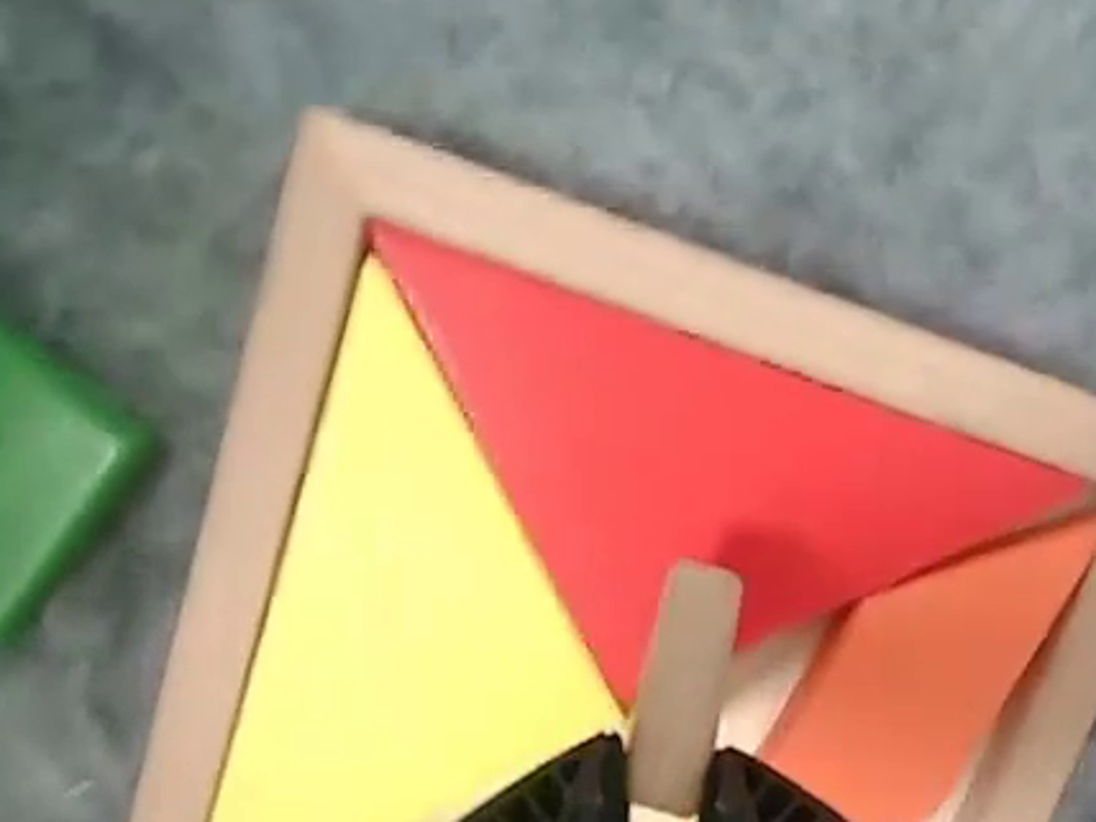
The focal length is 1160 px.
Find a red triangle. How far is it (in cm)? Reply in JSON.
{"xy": [649, 449], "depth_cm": 15.7}
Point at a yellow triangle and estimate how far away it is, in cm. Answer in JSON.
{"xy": [426, 672], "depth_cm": 16.3}
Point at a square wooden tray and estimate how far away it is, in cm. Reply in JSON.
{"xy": [352, 175], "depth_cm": 14.7}
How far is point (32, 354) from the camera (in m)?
0.154
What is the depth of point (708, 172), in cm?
16.3
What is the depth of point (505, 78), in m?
0.160
